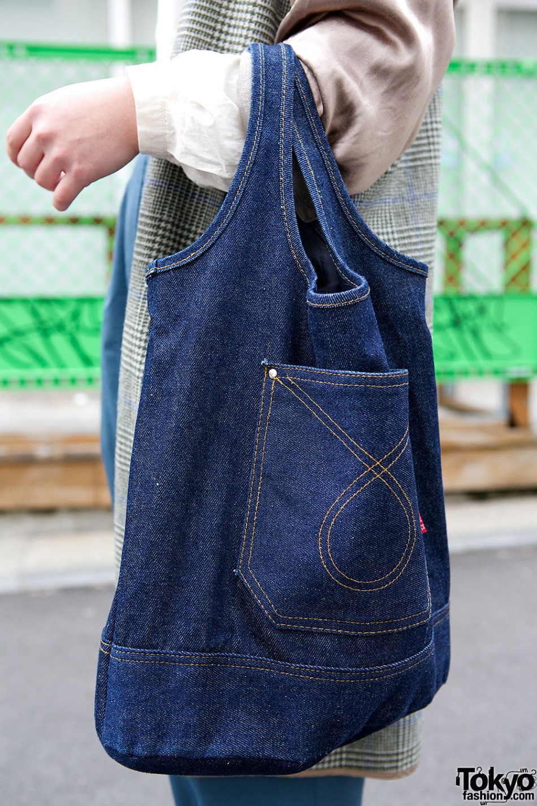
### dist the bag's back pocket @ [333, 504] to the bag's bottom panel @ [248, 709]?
about 15.1 centimetres

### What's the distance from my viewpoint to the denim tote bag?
about 75.5 centimetres

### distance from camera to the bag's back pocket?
about 74.1 centimetres

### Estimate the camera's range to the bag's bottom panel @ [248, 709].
about 76.4 centimetres

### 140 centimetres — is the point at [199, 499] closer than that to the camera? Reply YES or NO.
YES

